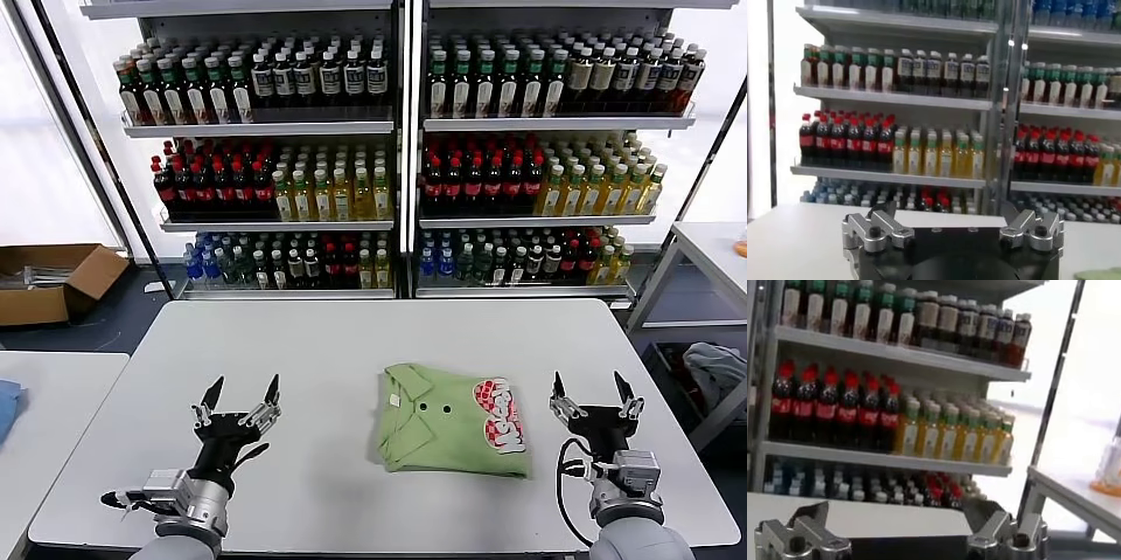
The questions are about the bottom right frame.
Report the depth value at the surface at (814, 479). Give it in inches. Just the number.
45.5

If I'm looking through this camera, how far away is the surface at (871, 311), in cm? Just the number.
112.1

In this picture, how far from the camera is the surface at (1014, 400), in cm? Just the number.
177.7

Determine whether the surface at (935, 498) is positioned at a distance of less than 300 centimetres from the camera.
Yes.

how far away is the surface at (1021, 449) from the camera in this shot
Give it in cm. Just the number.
188.3

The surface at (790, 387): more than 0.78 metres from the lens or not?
Yes.

